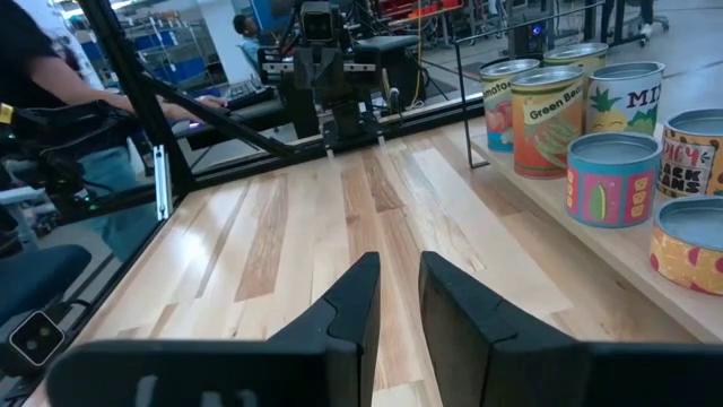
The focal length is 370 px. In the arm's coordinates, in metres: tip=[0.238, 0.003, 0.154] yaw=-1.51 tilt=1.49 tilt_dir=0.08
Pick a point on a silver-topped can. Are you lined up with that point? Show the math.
Silver-topped can: pixel (495, 74)
Spot straight below the gripper: below the image
Error right in the image ≈ 0.139 m
Error up in the image ≈ 0.361 m
Image right, in the arm's axes = (cos(yaw), sin(yaw)) = (cos(-1.51), sin(-1.51)) = (0.061, -0.998)
Image up, in the arm's axes = (-sin(yaw), cos(yaw)) = (0.998, 0.061)
Move = error right × image right + error up × image up = 0.139 × (0.061, -0.998) + 0.361 × (0.998, 0.061) = (0.369, -0.117) m
Goal = tip + move = (0.238, 0.003) + (0.369, -0.117) = (0.607, -0.114) m
Distance to move = √(0.369² + (-0.117)²) = 0.387 m
Lined up (within 0.02 m)? 0.387 ≥ 0.02, so no
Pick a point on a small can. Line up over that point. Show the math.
Small can: pixel (548, 86)
Spot straight below the gripper: below the image
Error right in the image ≈ 0.157 m
Error up in the image ≈ 0.264 m
Image right, in the arm's axes = (cos(yaw), sin(yaw)) = (cos(-1.51), sin(-1.51)) = (0.061, -0.998)
Image up, in the arm's axes = (-sin(yaw), cos(yaw)) = (0.998, 0.061)
Move = error right × image right + error up × image up = 0.157 × (0.061, -0.998) + 0.264 × (0.998, 0.061) = (0.273, -0.141) m
Goal = tip + move = (0.238, 0.003) + (0.273, -0.141) = (0.511, -0.138) m
Distance to move = √(0.273² + (-0.141)²) = 0.307 m
Lined up before moving (within 0.02 m)? 0.307 ≥ 0.02, so no
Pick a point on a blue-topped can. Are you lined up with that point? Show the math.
Blue-topped can: pixel (618, 198)
Spot straight below the gripper: below the image
Error right in the image ≈ 0.164 m
Error up in the image ≈ 0.166 m
Image right, in the arm's axes = (cos(yaw), sin(yaw)) = (cos(-1.51), sin(-1.51)) = (0.061, -0.998)
Image up, in the arm's axes = (-sin(yaw), cos(yaw)) = (0.998, 0.061)
Move = error right × image right + error up × image up = 0.164 × (0.061, -0.998) + 0.166 × (0.998, 0.061) = (0.176, -0.154) m
Goal = tip + move = (0.238, 0.003) + (0.176, -0.154) = (0.414, -0.151) m
Distance to move = √(0.176² + (-0.154)²) = 0.234 m
Lined up (within 0.02 m)? 0.234 ≥ 0.02, so no
